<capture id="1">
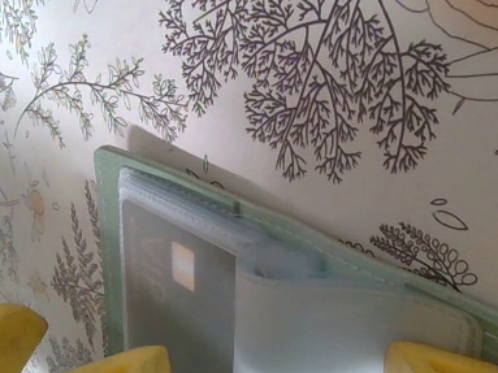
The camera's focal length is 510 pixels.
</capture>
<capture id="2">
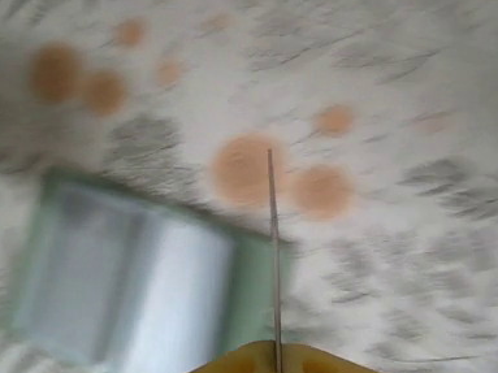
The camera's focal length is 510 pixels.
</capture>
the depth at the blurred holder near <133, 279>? 29.0 cm.
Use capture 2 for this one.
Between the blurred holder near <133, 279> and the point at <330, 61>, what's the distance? 16.2 cm.
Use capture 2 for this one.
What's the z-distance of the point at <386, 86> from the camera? 25.6 cm.
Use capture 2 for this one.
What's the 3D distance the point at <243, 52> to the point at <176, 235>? 10.9 cm.
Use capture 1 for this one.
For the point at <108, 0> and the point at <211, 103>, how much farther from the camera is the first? 2.5 cm.
